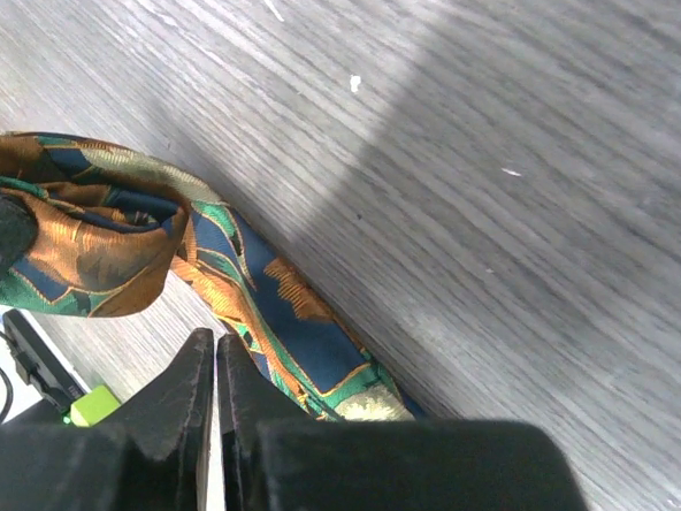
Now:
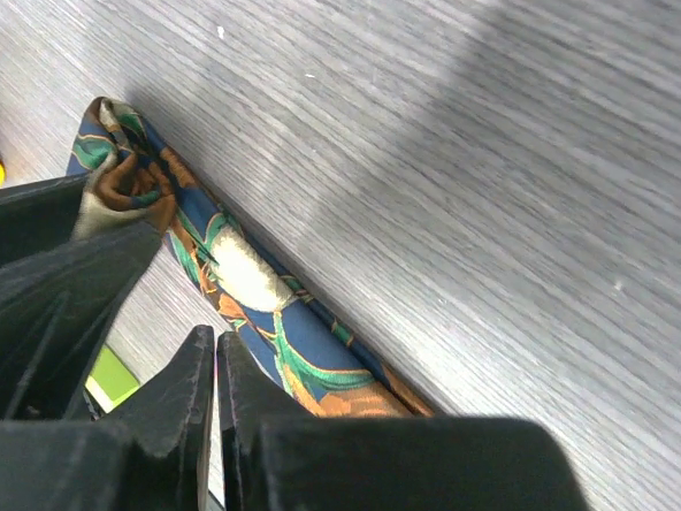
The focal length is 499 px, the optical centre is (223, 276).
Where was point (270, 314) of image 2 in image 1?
hidden
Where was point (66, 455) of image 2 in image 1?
on the gripper
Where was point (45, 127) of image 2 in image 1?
hidden
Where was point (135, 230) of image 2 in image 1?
moved
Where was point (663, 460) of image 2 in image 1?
out of view
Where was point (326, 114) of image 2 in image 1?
[527, 229]
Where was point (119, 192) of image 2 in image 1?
moved
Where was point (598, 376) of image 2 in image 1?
out of view
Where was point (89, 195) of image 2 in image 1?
moved
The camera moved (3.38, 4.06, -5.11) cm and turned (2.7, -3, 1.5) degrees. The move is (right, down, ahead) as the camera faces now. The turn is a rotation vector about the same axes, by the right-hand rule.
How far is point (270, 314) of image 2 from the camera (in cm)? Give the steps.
Match in image 1: hidden, so can't triangulate
Estimated depth: about 18.3 cm
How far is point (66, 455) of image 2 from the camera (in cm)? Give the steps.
Match in image 1: it moves with the camera, so can't triangulate
Estimated depth: about 3.3 cm
